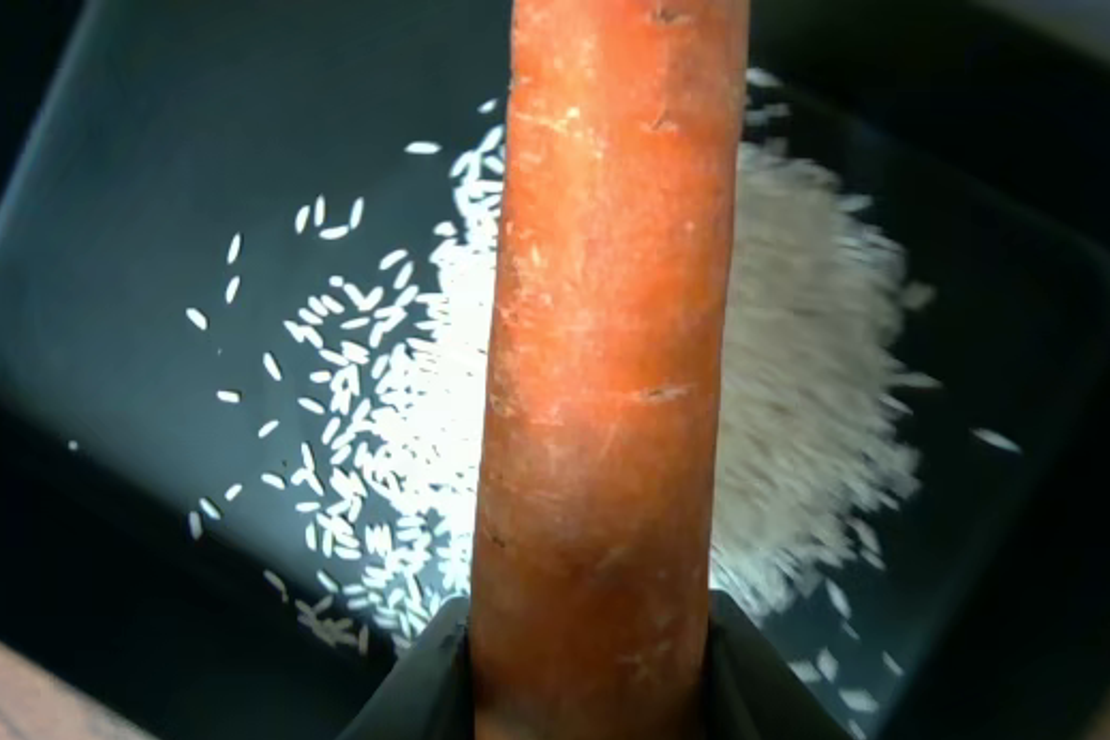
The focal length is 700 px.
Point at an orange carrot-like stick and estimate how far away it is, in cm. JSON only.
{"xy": [627, 65], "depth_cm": 6.9}
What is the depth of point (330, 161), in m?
0.16
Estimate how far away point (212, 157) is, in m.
0.17
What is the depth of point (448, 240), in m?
0.16
